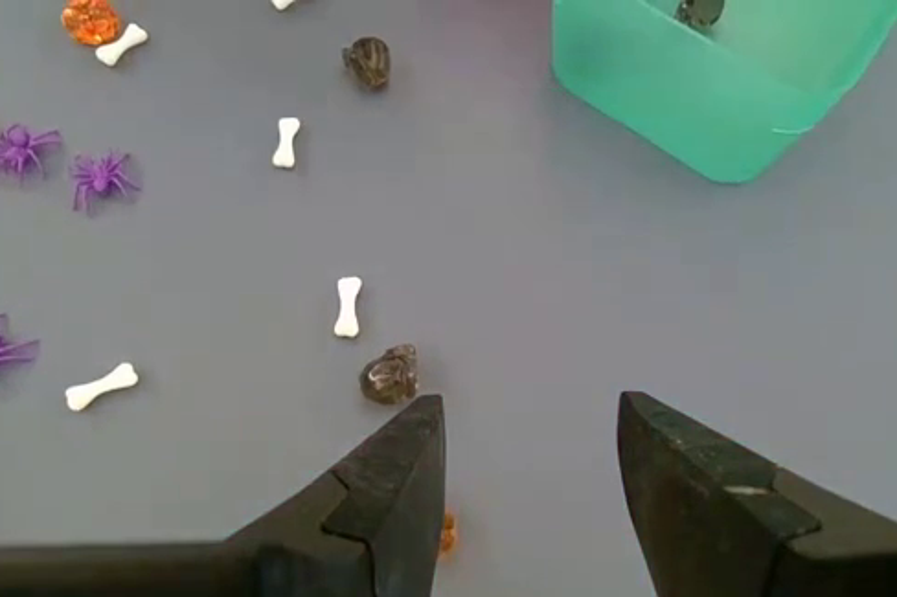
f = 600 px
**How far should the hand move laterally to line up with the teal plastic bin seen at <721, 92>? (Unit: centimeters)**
I'd say 8.4 centimeters to the right.

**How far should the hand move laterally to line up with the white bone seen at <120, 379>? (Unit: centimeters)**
I'd say 14.2 centimeters to the left.

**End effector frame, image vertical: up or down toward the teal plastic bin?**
In the picture, up.

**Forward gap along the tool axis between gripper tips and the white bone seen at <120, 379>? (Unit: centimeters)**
About 10.5 centimeters along the axis.

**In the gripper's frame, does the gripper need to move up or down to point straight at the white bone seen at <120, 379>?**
Shift down.

